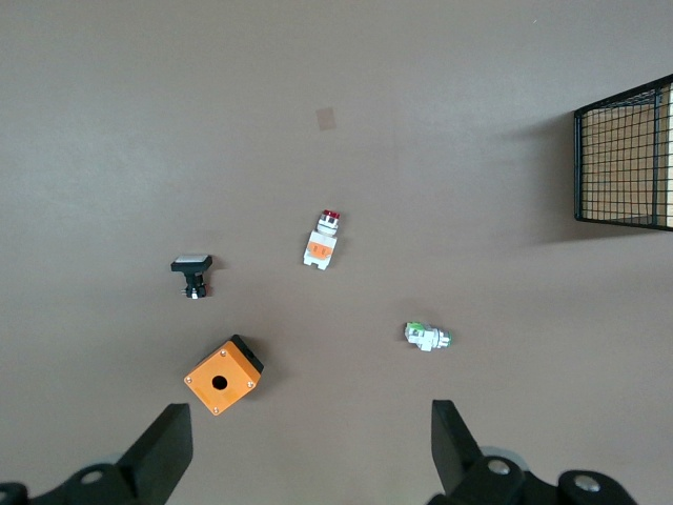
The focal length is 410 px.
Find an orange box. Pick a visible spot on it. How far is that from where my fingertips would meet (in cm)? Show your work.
Where the fingertips would meet: at (314, 411), depth ≈ 16.4 cm
Orange box: at (229, 372), depth ≈ 56.6 cm
Forward = object depth - fingertip depth = 56.6 - 16.4 = 40.2 cm
Right of the fingertips ≈ -14.3 cm
Down from the fingertips ≈ 9.9 cm
Straight-line distance = √(forward² + right² + down²) = √(40.2² + (-14.3)² + 9.9²) = 43.8 cm
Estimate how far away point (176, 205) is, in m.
0.593
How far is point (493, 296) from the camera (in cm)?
60.9
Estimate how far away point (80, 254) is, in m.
0.604
